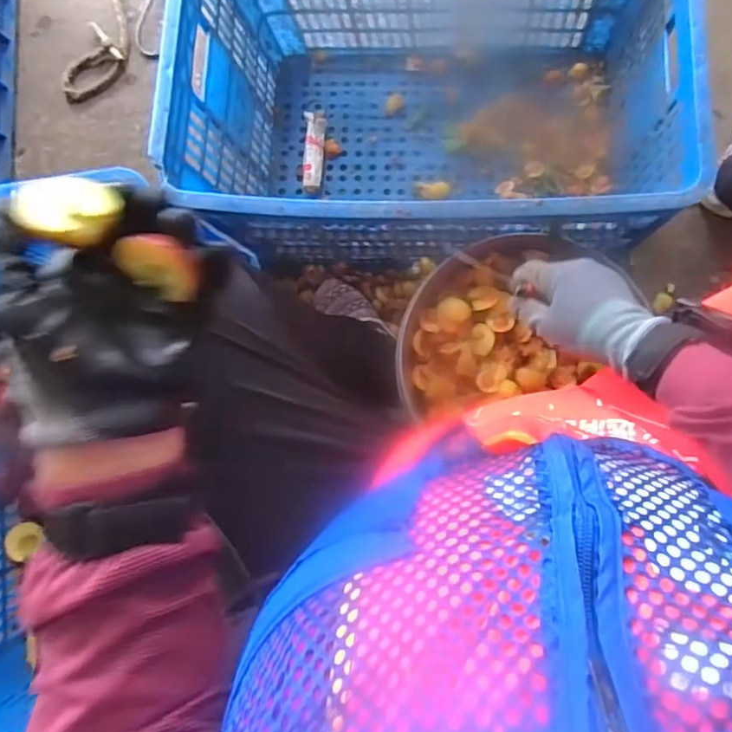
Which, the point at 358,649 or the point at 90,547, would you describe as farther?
the point at 90,547

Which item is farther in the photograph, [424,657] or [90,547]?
[90,547]

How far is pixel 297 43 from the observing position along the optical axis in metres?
0.810

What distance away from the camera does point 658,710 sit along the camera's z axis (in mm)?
172

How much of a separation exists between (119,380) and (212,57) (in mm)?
479

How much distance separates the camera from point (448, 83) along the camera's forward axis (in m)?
0.827

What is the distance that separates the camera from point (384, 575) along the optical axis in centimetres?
24.6

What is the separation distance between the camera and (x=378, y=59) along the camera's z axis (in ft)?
2.785

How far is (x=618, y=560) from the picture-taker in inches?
8.39

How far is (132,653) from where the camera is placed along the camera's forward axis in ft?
1.035

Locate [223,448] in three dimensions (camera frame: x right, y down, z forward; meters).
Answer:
(-0.096, 0.054, 0.431)

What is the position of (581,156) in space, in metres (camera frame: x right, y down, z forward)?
(0.318, -0.310, 0.778)

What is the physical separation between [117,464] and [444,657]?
18.9 centimetres

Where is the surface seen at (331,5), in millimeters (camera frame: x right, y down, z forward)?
(-46, -492, 739)

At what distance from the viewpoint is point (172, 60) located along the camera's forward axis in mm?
585

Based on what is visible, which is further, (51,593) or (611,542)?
(51,593)

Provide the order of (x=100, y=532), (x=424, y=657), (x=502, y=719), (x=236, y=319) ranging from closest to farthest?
1. (x=502, y=719)
2. (x=424, y=657)
3. (x=100, y=532)
4. (x=236, y=319)

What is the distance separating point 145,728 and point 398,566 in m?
0.166

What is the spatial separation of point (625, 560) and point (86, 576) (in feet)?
0.810

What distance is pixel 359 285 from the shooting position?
2.659 feet

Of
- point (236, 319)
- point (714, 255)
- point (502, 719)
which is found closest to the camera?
point (502, 719)

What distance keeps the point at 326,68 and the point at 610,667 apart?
86.2 cm

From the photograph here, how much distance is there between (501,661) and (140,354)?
224 millimetres
